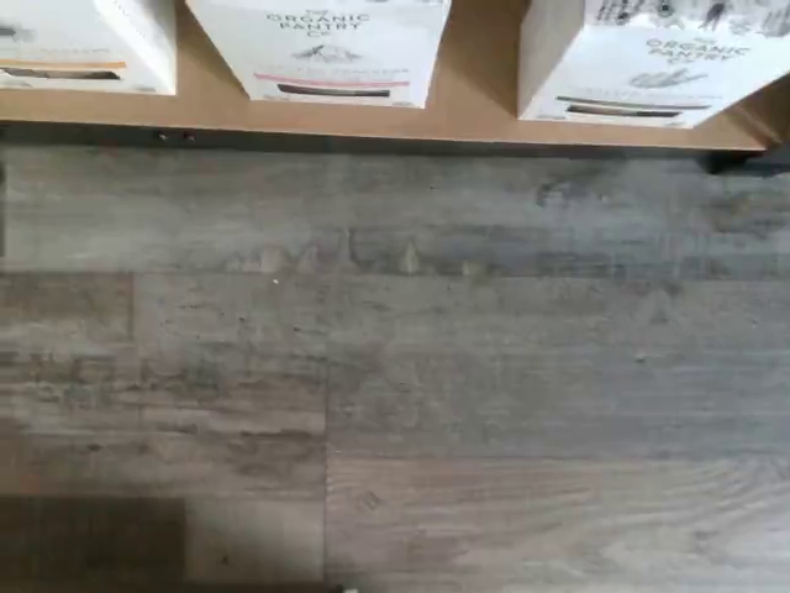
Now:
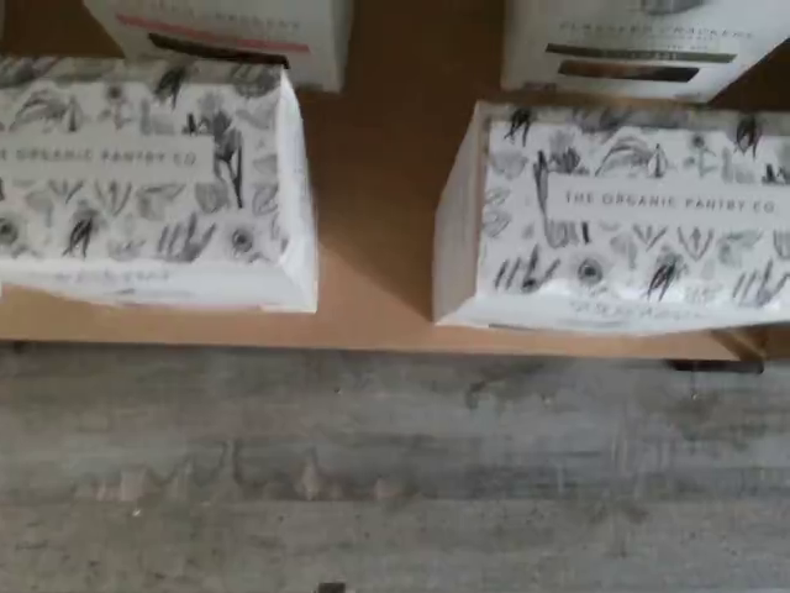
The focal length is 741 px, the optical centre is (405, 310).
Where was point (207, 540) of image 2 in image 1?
[331, 304]
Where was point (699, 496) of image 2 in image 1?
[726, 276]
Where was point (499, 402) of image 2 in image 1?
[563, 200]
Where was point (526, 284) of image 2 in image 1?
[620, 17]
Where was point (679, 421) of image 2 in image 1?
[713, 216]
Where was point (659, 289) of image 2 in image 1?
[713, 21]
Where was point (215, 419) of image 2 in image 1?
[334, 211]
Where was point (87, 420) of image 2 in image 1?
[233, 209]
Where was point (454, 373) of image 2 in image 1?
[527, 176]
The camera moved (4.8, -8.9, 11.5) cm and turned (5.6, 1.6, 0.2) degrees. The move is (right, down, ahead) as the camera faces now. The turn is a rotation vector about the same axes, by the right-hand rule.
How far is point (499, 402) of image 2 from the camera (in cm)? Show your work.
Same point in image 1: (563, 200)
Lens distortion: small
Without the rotation = (563, 200) rotated by (-5.6, -1.6, -0.2) degrees = (540, 273)
Disparity in y = 273 - 402 = -129 px
Pixels from centre = 273 - 310 = -37 px
Depth = (focal length · move down - pixels from centre · move ahead) / disparity = (741 · (-8.9) - (-37) · 11.5) / (-129) = (-6594.9 - (-425.5)) / (-129) = -6169.4 / (-129) = 47.8 cm
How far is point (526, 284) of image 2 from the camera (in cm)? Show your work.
Same point in image 1: (620, 17)
Lens distortion: small
Without the rotation = (620, 17) rotated by (-5.6, -1.6, -0.2) degrees = (590, 99)
Disparity in y = 99 - 284 = -185 px
Pixels from centre = 99 - 310 = -211 px
Depth = (focal length · move down - pixels from centre · move ahead) / disparity = (741 · (-8.9) - (-211) · 11.5) / (-185) = (-6594.9 - (-2426.5)) / (-185) = -4168.4 / (-185) = 22.5 cm
